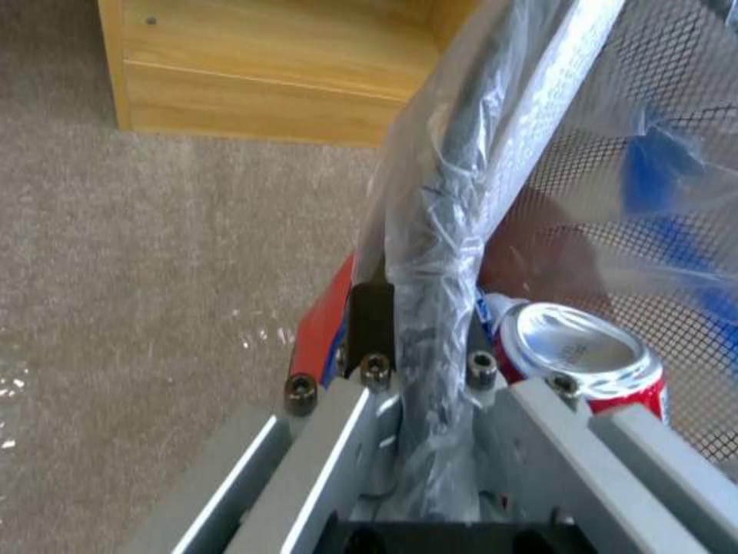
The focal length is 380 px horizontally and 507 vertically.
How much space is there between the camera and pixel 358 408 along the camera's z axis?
0.286 ft

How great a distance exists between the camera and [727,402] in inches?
7.87

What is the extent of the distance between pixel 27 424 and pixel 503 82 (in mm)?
466

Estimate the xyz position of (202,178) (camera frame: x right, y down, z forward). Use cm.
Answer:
(-23.4, -10.3, 53.0)

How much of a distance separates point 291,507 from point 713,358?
0.25 m

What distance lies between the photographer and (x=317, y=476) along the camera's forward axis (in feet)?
0.23

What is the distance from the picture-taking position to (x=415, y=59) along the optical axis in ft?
2.24

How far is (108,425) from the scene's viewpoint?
37.9cm

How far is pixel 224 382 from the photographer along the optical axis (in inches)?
17.13

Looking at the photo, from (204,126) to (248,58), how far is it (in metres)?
0.10

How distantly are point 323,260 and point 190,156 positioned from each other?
22.0 centimetres

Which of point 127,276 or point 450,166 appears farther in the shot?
point 127,276

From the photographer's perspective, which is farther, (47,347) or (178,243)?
(178,243)

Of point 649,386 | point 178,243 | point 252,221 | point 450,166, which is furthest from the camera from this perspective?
point 252,221

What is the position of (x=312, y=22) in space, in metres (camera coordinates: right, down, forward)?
(-0.089, -0.306, 0.604)

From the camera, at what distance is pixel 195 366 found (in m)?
0.43

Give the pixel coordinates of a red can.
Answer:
(585, 358)

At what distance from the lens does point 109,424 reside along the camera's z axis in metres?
0.38
